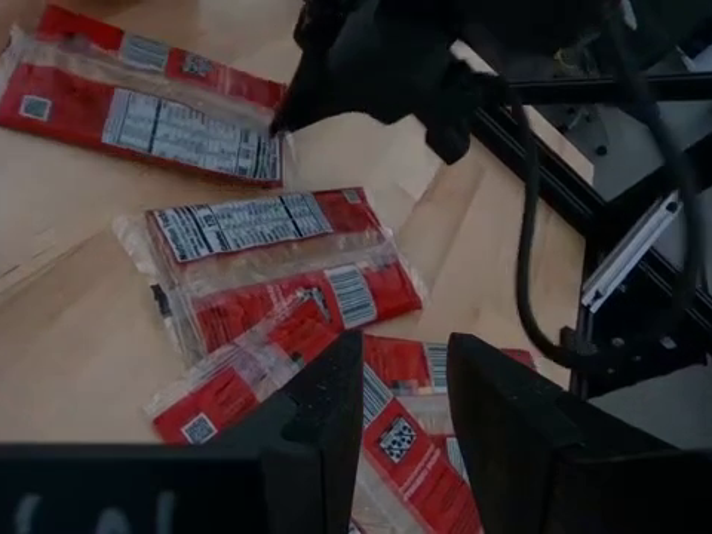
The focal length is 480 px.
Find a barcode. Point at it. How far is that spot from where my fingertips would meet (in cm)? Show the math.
Where the fingertips would meet: at (410, 355), depth ~ 11.0 cm
Barcode: at (349, 282), depth ~ 31.3 cm
Forward = object depth - fingertip depth = 31.3 - 11.0 = 20.3 cm
Right of the fingertips ~ -2.1 cm
Down from the fingertips ~ -1.2 cm
Distance = sqrt(forward**2 + right**2 + down**2) = sqrt(20.3**2 + (-2.1)**2 + (-1.2)**2) = 20.4 cm
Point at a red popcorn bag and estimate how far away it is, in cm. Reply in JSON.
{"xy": [64, 94], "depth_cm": 27.7}
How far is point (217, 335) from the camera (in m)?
0.25
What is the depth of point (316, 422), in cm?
6.4
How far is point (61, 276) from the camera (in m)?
0.23
